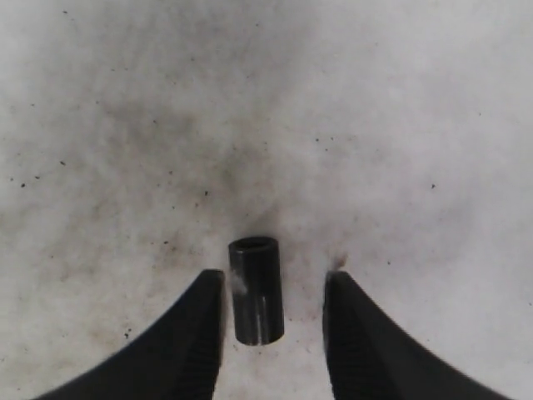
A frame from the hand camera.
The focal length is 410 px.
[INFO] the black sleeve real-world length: 37 mm
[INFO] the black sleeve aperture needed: 17 mm
